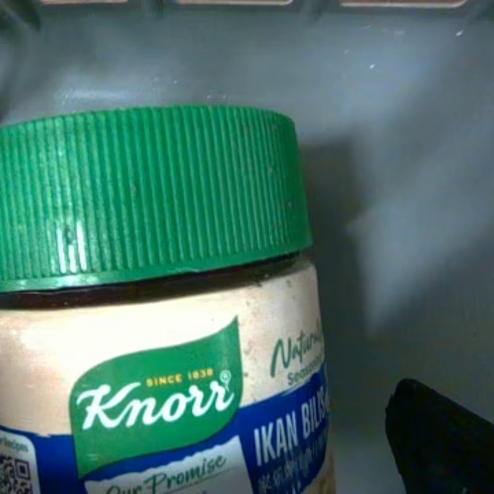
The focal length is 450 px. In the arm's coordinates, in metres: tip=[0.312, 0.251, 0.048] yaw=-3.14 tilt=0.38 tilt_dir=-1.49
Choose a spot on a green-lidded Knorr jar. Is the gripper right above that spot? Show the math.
Green-lidded Knorr jar: pixel (144, 358)
Spot straight below the gripper: (185, 405)
Gap right in the image ≈ -0.004 m
Gap up in the image ≈ 0.021 m
Image right, in the arm's axes = (cos(yaw), sin(yaw)) = (cos(-3.14), sin(-3.14)) = (-1.000, -0.002)
Image up, in the arm's axes = (-sin(yaw), cos(yaw)) = (0.002, -1.000)
Move = gap right · image right + gap up · image up = -0.004 · (-1.000, -0.002) + 0.021 · (0.002, -1.000) = (0.004, -0.021) m
Target = tip + move = (0.312, 0.251) + (0.004, -0.021) = (0.316, 0.230) m
Length of the move = √(0.004² + (-0.021)²) = 0.021 m
Lined up (within 0.02 m)? 0.021 ≥ 0.02, so no
